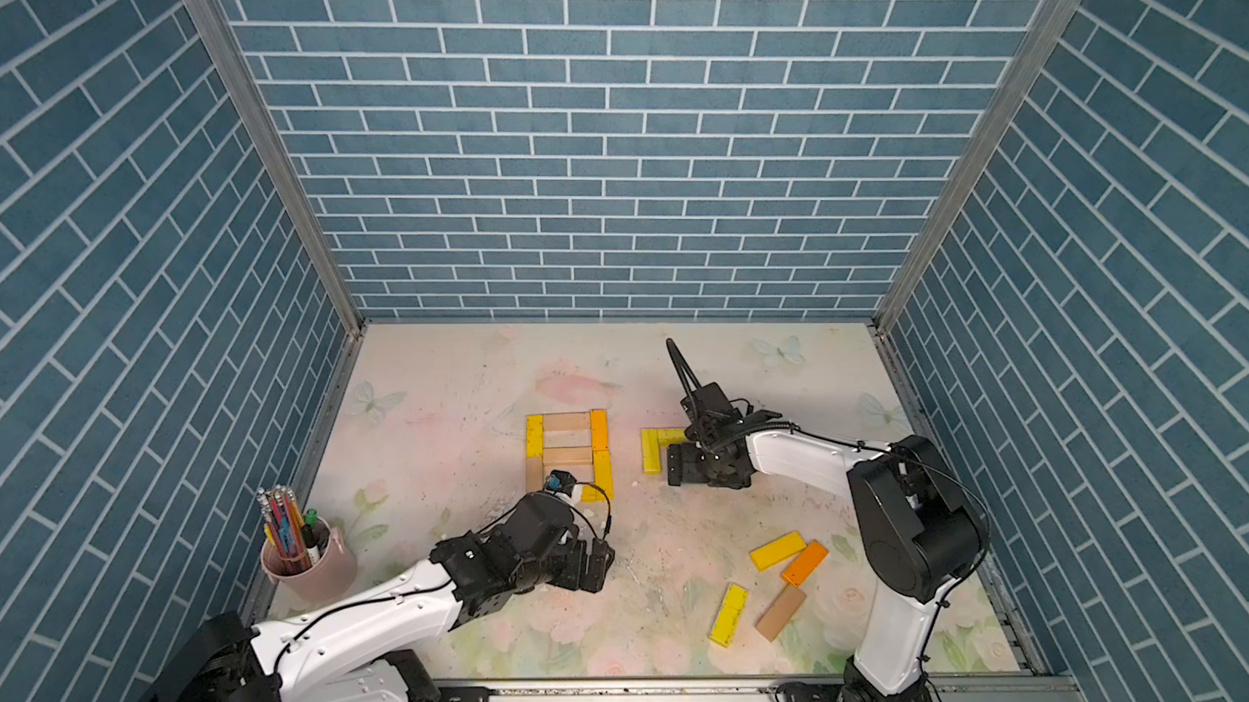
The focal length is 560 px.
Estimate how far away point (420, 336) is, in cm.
122.4
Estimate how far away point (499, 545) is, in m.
0.634
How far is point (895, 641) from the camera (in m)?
0.593
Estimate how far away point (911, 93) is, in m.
0.894
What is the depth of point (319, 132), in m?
0.940
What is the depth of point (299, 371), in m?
1.059
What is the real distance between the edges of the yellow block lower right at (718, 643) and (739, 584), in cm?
9.0
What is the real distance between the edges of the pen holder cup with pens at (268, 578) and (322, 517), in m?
0.107
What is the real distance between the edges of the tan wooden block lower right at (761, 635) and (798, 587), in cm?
9.5
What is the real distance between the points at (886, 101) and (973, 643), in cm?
84.7
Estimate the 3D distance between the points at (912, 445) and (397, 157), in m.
0.903
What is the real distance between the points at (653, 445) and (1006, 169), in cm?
74.3
